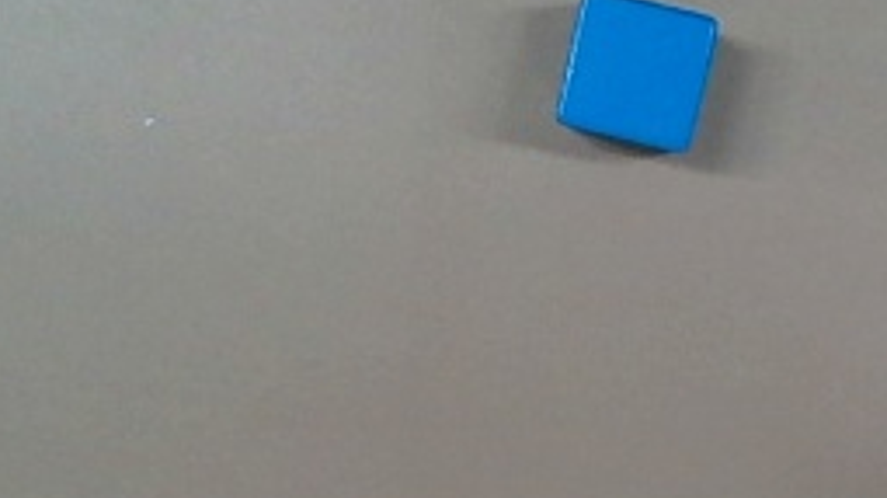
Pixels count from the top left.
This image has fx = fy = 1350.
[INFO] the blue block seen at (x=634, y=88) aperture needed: 48mm.
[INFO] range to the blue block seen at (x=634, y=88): 483mm.
